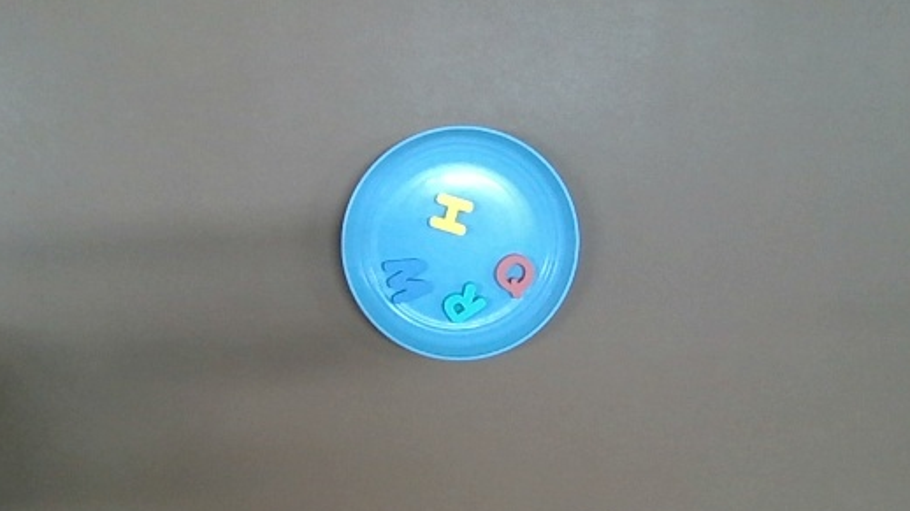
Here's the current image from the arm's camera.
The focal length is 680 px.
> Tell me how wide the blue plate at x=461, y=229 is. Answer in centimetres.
I'd estimate 19.8 centimetres.
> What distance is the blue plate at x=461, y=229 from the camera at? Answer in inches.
Somewhere near 22.8 inches.
